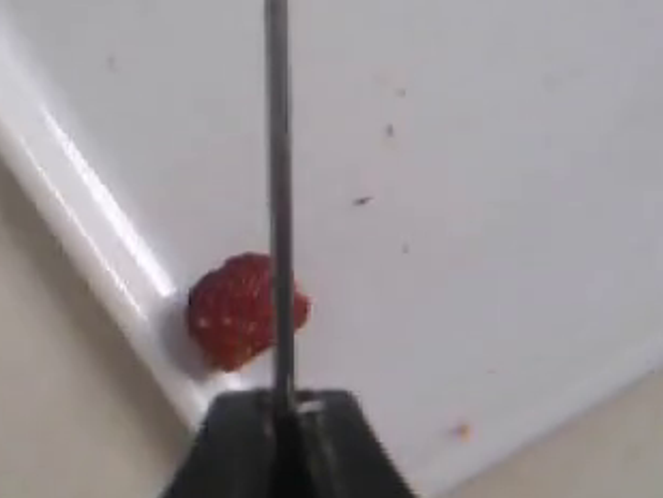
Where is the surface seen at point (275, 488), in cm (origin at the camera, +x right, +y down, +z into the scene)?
(-0.5, 2.2, 10.1)

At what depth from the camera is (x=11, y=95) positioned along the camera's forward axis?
0.833 feet

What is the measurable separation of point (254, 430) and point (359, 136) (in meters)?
0.15

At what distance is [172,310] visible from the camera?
26.0 cm

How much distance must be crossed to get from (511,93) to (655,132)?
33mm

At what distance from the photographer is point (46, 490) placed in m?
0.28

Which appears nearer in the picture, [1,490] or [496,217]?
[496,217]

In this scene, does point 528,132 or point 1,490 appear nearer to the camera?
point 528,132

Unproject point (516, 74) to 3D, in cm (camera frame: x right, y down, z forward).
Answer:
(4.3, -4.1, 24.7)

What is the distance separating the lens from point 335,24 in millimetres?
248

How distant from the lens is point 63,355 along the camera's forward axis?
26.9cm

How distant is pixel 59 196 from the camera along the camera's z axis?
25.5cm

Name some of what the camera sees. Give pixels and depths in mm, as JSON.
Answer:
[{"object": "tray", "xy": [623, 106], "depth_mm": 246}, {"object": "metal skewer", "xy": [277, 41], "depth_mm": 248}]

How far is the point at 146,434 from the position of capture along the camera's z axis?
270 millimetres

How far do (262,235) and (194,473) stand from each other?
163 mm

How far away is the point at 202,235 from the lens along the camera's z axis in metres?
0.26

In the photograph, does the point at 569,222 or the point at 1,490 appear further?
the point at 1,490

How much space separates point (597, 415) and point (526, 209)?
2.06 inches
